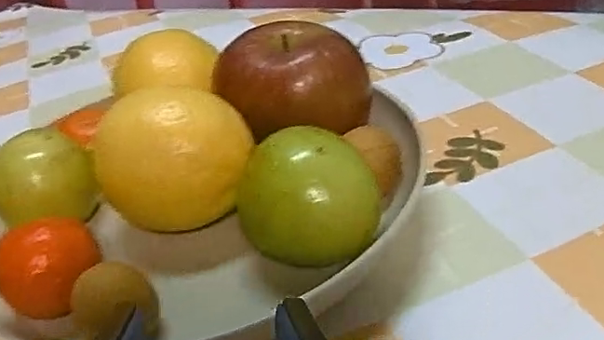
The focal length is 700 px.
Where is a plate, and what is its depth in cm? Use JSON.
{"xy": [216, 290], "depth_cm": 23.7}
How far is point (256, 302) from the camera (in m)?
0.23
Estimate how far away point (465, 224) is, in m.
0.24
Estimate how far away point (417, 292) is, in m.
0.22
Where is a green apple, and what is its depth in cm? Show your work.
Pixel: (309, 206)
Edge pixels: (236, 196), (380, 196)
Apparent span = 380 - 236 = 144 px
Physical span: about 4.8 cm
Distance = focal length * physical span / apparent span = 700 * 4.8 / 144 = 23.3 cm
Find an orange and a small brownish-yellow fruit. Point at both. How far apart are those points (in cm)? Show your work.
Orange: at (40, 260), depth: about 22.7 cm
Small brownish-yellow fruit: at (112, 281), depth: about 21.7 cm
Offset across the image: about 2.6 cm
Depth offset = 22.7 - 21.7 = 1.0 cm
Total distance = sqrt(offset across the image^2 + depth offset^2) = sqrt(2.6^2 + 1.0^2) = 2.8 cm
